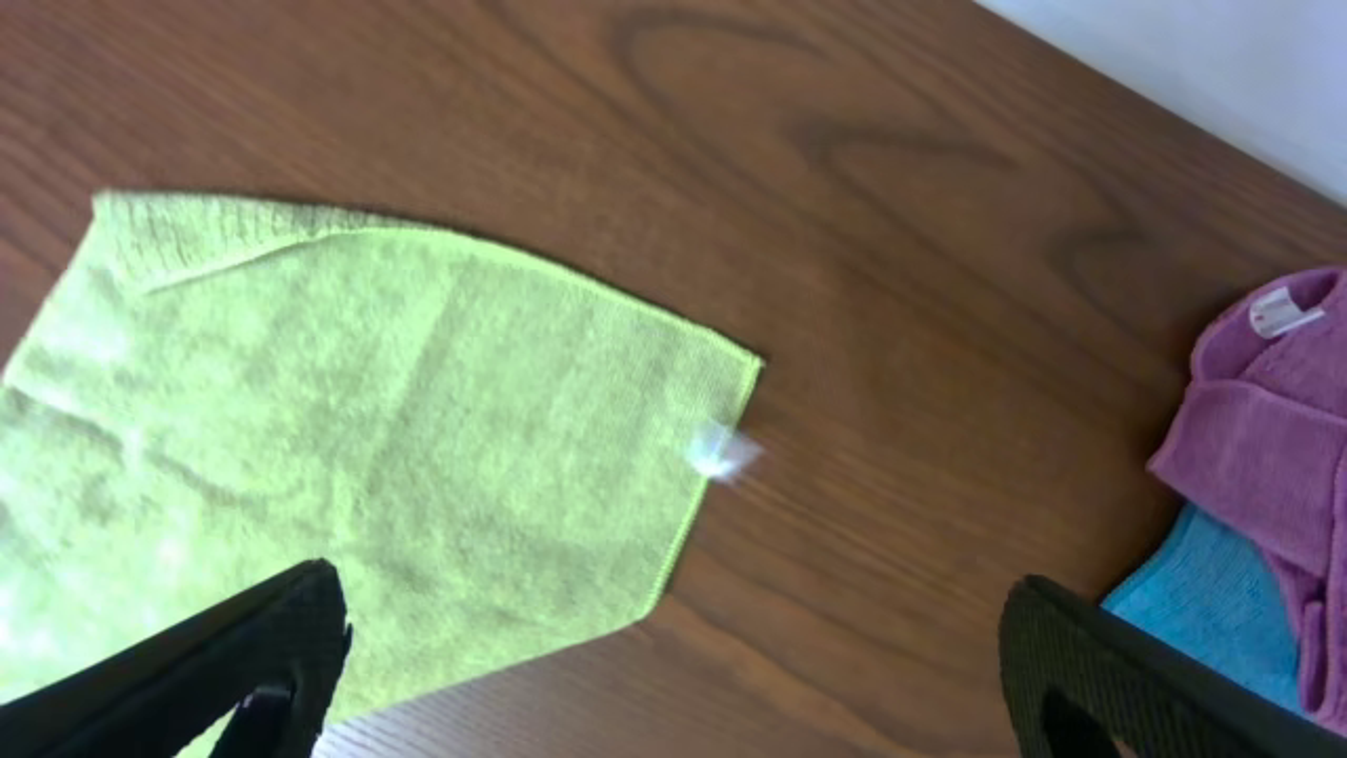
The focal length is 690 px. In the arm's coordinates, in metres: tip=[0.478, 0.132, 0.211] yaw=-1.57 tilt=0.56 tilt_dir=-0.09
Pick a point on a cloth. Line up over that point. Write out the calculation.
Cloth: pixel (316, 382)
Going straight down, the gripper lands at: (641, 516)
Gap right in the picture ~ -0.147 m
Gap up in the picture ~ 0.059 m
Picture right, in the arm's axes = (cos(yaw), sin(yaw)) = (cos(-1.57), sin(-1.57)) = (0.001, -1.000)
Picture up, in the arm's axes = (-sin(yaw), cos(yaw)) = (1.000, 0.001)
Move = gap right * picture right + gap up * picture up = -0.147 * (0.001, -1.000) + 0.059 * (1.000, 0.001) = (0.059, 0.147) m
New position = tip + move = (0.478, 0.132) + (0.059, 0.147) = (0.537, 0.279) m
Distance to move = sqrt(0.059**2 + 0.147**2) = 0.158 m
Already lined up (within 0.02 m)? 0.158 >= 0.02, so no
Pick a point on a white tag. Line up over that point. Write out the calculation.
White tag: pixel (1274, 312)
Going straight down, the gripper lands at: (641, 516)
Gap right in the picture ~ 0.298 m
Gap up in the picture ~ 0.096 m
Picture right, in the arm's axes = (cos(yaw), sin(yaw)) = (cos(-1.57), sin(-1.57)) = (0.001, -1.000)
Picture up, in the arm's axes = (-sin(yaw), cos(yaw)) = (1.000, 0.001)
Move = gap right * picture right + gap up * picture up = 0.298 * (0.001, -1.000) + 0.096 * (1.000, 0.001) = (0.096, -0.298) m
New position = tip + move = (0.478, 0.132) + (0.096, -0.298) = (0.574, -0.166) m
Distance to move = sqrt(0.096**2 + (-0.298)**2) = 0.313 m
Already lined up (within 0.02 m)? 0.313 >= 0.02, so no
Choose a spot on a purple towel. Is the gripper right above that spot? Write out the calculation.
Purple towel: pixel (1255, 445)
Going straight down, the gripper lands at: (641, 516)
Gap right in the picture ~ 0.280 m
Gap up in the picture ~ 0.033 m
Picture right, in the arm's axes = (cos(yaw), sin(yaw)) = (cos(-1.57), sin(-1.57)) = (0.001, -1.000)
Picture up, in the arm's axes = (-sin(yaw), cos(yaw)) = (1.000, 0.001)
Move = gap right * picture right + gap up * picture up = 0.280 * (0.001, -1.000) + 0.033 * (1.000, 0.001) = (0.033, -0.280) m
New position = tip + move = (0.478, 0.132) + (0.033, -0.280) = (0.511, -0.148) m
Distance to move = sqrt(0.033**2 + (-0.280)**2) = 0.282 m
Lined up (within 0.02 m)? 0.282 >= 0.02, so no
